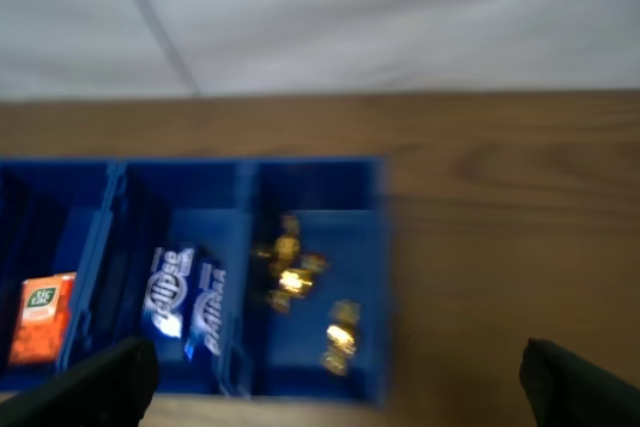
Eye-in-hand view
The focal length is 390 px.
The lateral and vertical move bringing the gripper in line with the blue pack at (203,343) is 4 inches to the left and 5 inches down.
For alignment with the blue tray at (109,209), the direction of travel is left.
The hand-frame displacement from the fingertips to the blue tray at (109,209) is 6 inches to the left, 2 inches down and 6 inches forward.
